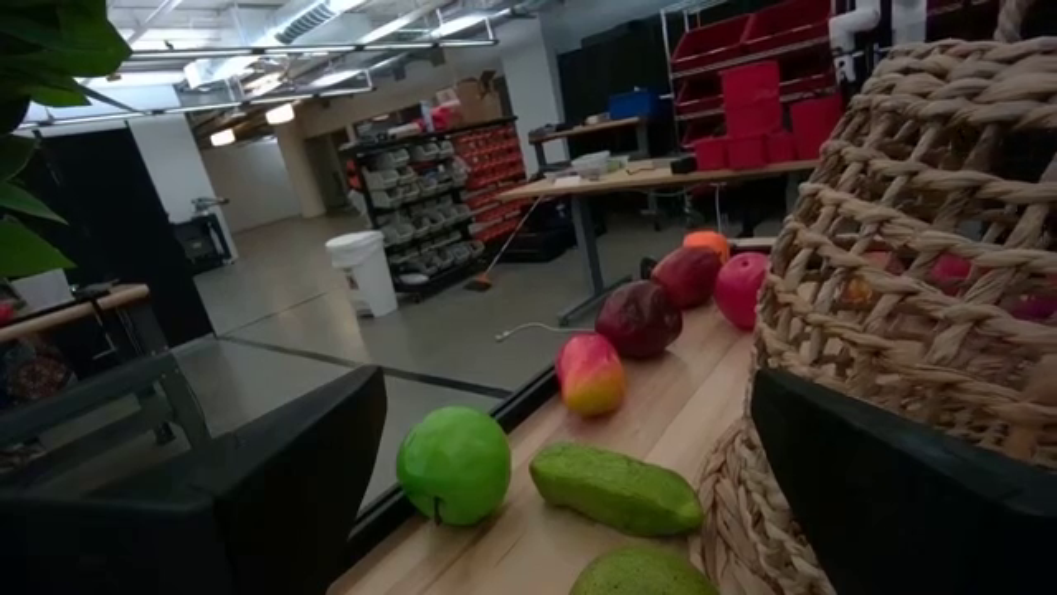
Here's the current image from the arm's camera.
Nearer to camera: the green apple, or the basket at (x=915, y=333)? Reply in plain English.
=> Comparing how far the green apple and the basket at (x=915, y=333) are from the camera, the nearer is the basket.
How much is the distance from the basket at (x=915, y=333) to the green apple at (x=453, y=460)? Reply in plain English.
=> The real-world distance between the basket at (x=915, y=333) and the green apple at (x=453, y=460) is approximately 28.0 cm.
Quick check: the green apple wider than 3.3 cm?
=> Yes.
How much distance separates the camera from the fruit at (x=636, y=496)? Reply in plain English.
=> In this image, the depth of the fruit at (x=636, y=496) is roughly 32.7 cm.
